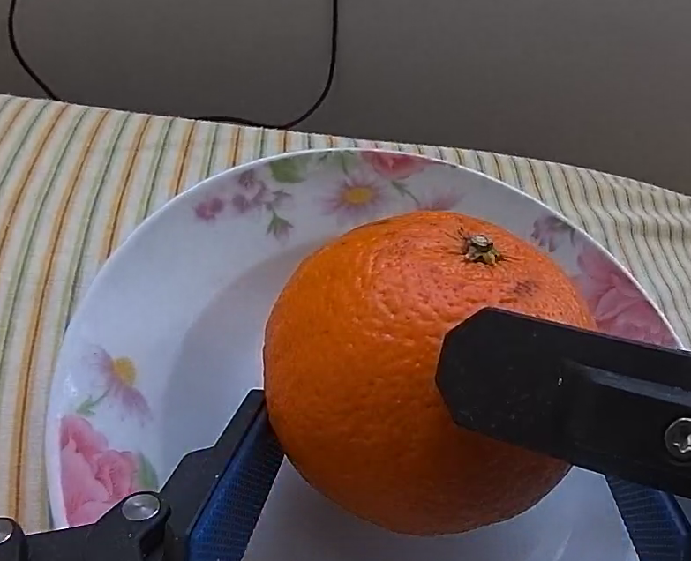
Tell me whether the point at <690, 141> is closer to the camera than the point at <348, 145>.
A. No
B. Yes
A
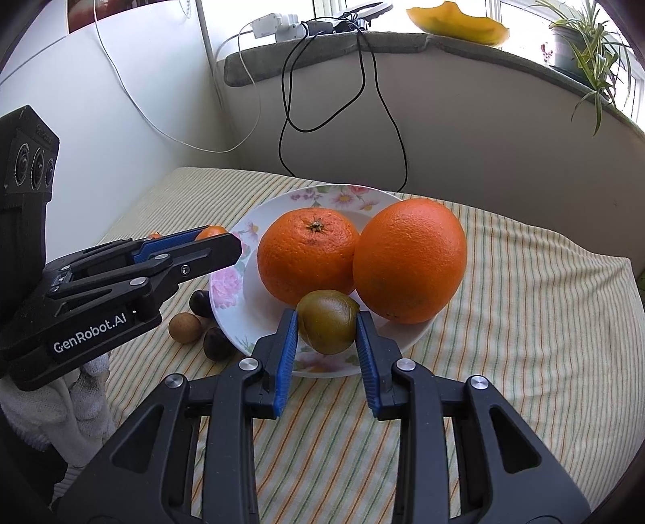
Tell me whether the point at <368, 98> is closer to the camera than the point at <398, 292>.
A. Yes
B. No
B
